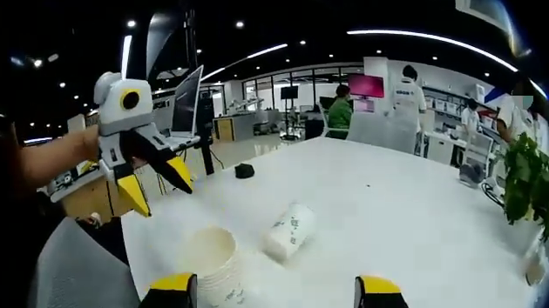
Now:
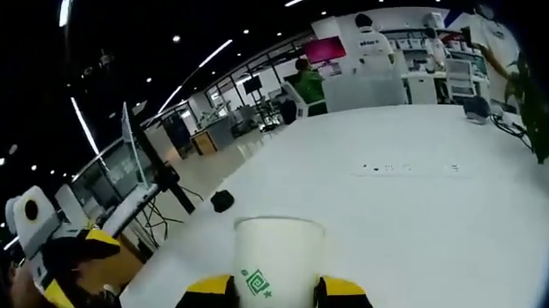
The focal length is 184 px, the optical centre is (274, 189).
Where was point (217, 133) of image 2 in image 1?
[240, 124]
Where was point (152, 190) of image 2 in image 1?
[194, 140]
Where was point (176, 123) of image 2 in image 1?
[205, 100]
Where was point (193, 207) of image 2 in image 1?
[212, 170]
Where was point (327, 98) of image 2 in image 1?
[350, 129]
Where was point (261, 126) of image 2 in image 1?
[282, 133]
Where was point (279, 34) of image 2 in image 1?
[331, 55]
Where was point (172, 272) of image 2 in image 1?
[186, 207]
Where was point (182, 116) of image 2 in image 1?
[213, 96]
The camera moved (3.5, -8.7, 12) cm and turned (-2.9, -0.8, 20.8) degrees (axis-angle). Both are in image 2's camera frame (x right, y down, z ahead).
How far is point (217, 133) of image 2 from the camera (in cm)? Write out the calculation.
In image 1: (240, 124)
Lens distortion: small
Without the rotation = (240, 124) rotated by (2.9, 0.8, -20.8) degrees = (219, 130)
Shift in y = 130 − 133 = -3 px, too small to triangulate
Estimated depth ≈ 454.5 cm
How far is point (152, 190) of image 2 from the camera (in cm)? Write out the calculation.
In image 1: (194, 140)
Lens distortion: too large to triangulate
Estimated depth ≈ 40.4 cm
